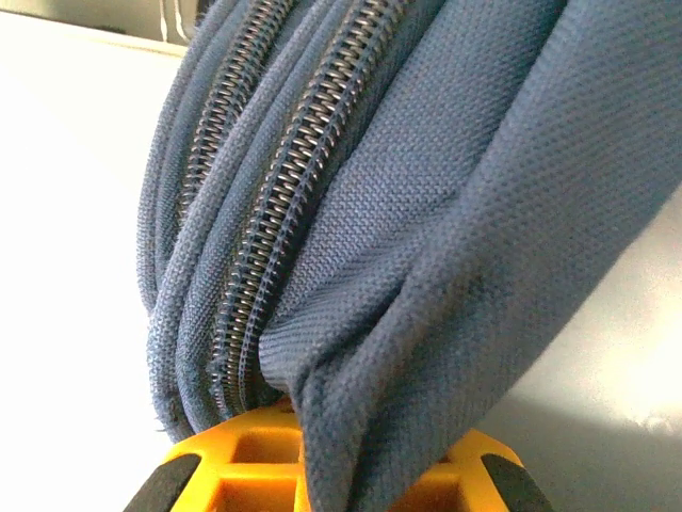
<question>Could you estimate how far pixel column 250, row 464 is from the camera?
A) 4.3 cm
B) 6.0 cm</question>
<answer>B</answer>
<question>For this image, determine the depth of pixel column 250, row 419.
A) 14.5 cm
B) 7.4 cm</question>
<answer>B</answer>
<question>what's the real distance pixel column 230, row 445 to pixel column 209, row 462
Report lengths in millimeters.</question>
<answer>5 mm</answer>
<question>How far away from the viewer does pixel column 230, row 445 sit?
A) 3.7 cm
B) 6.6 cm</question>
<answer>B</answer>
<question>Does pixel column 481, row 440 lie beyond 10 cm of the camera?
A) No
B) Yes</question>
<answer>A</answer>
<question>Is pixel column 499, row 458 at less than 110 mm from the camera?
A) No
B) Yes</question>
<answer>B</answer>
